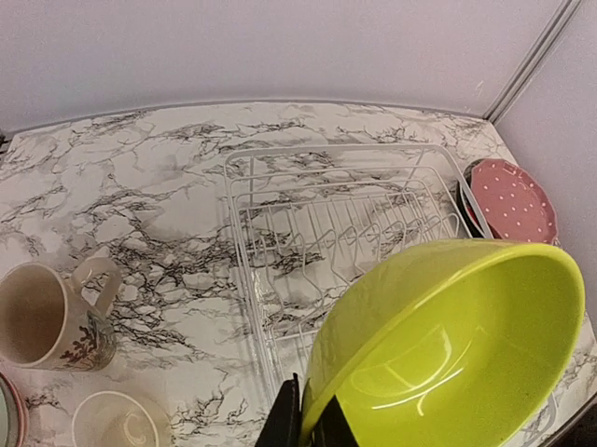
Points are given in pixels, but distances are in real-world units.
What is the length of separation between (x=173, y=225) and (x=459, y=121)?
0.658 m

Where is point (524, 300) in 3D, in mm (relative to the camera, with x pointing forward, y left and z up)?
(102, -87, -28)

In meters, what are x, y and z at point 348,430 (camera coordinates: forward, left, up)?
(0.064, -0.010, -0.047)

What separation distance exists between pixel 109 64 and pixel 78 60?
58 millimetres

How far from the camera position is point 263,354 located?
13.41 inches

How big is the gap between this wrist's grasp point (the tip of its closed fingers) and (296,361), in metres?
0.271

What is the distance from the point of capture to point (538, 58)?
1.750 ft

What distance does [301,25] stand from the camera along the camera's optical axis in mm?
450

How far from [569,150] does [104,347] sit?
904mm

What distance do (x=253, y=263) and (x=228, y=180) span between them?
0.136 meters

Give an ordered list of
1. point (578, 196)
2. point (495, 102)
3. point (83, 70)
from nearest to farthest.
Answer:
1. point (83, 70)
2. point (578, 196)
3. point (495, 102)

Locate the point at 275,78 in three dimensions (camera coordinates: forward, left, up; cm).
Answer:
(53.8, 5.3, 28.1)

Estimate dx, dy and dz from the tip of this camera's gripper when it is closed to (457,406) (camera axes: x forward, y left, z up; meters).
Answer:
(0.025, -0.070, -0.029)

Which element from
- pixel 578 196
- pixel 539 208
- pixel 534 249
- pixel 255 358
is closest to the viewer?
pixel 534 249

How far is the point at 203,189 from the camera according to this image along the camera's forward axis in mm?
435

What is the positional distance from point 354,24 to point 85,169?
1.668ft

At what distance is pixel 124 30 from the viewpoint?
371 mm

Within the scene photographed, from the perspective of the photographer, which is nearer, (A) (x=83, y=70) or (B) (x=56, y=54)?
(B) (x=56, y=54)

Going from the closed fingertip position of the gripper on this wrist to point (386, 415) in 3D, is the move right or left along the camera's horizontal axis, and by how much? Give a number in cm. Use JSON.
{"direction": "right", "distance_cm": 3.6}

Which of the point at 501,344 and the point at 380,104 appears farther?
the point at 380,104

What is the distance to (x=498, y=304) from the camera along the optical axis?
114mm

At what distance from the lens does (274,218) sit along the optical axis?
433 millimetres

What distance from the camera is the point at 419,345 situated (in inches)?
4.93

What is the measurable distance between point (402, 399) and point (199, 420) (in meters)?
0.264

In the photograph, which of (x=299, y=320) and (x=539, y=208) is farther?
(x=539, y=208)

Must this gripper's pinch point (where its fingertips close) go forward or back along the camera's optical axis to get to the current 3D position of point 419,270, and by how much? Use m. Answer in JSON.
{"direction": "back", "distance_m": 0.018}

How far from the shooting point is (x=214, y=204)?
0.426m
